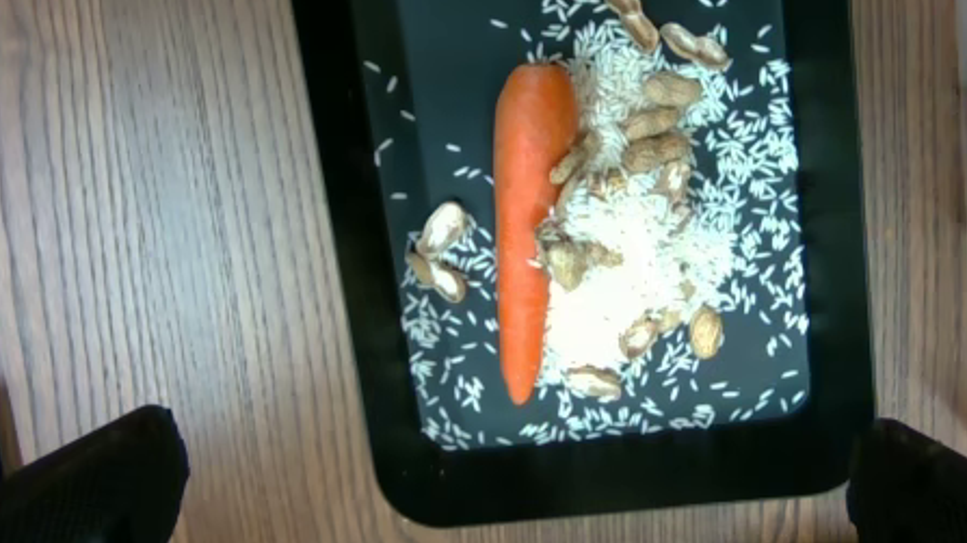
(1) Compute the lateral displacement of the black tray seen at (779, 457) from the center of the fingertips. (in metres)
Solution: I'd say 0.108 m to the right.
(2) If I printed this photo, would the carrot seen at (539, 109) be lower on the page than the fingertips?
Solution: No.
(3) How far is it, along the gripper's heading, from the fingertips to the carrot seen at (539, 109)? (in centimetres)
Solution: Around 17.2 cm to go.
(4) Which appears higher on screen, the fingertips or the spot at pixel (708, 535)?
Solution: In the camera image, the fingertips appear higher than the spot at pixel (708, 535).
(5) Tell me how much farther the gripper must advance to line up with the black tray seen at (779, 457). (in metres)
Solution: About 0.142 m along the axis.
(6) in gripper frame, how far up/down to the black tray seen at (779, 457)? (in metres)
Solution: Move 0.151 m down.
